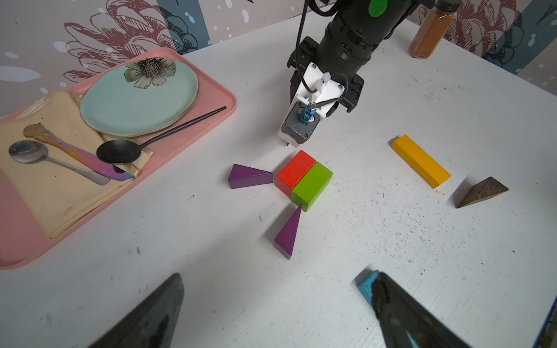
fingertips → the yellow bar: 32.3 centimetres
